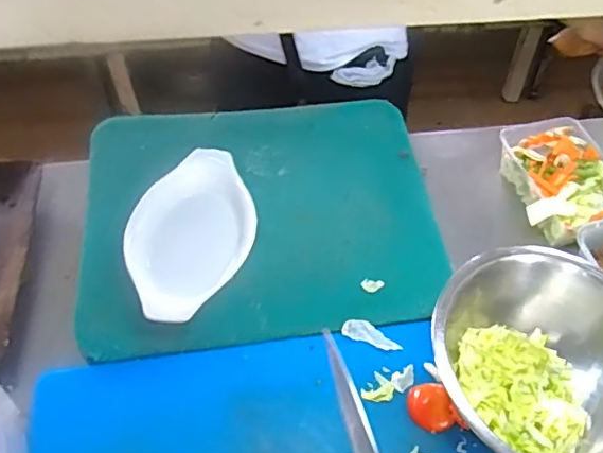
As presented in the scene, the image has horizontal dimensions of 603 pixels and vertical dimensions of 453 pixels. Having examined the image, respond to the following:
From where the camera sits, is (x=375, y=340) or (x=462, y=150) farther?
(x=462, y=150)

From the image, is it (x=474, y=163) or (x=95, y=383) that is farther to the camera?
(x=474, y=163)

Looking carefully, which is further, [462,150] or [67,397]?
[462,150]

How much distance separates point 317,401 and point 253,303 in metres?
0.121

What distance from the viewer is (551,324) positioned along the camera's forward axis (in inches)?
20.67

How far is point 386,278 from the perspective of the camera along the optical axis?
635 millimetres

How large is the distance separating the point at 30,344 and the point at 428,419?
0.408 metres

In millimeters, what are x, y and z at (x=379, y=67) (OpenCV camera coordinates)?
(123, -242, 926)

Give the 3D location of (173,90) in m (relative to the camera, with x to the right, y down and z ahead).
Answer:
(-0.404, -0.431, 2.025)

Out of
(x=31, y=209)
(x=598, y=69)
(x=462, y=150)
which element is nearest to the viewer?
(x=31, y=209)

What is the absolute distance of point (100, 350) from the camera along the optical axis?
58.4 cm

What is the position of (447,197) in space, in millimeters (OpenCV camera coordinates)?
(184, -35, 735)

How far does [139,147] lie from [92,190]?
0.079 meters

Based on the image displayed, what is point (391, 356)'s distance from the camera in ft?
1.907

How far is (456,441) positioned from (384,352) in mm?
111

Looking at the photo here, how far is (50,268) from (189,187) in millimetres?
172

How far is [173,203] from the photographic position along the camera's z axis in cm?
68.2

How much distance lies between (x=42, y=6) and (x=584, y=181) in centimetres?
68.2

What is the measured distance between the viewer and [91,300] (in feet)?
2.001

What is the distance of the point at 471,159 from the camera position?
2.588 ft

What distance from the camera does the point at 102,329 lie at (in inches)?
23.25

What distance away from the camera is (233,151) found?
76.1 cm

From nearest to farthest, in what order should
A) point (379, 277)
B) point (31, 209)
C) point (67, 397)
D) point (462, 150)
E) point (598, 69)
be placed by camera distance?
point (67, 397)
point (379, 277)
point (31, 209)
point (462, 150)
point (598, 69)
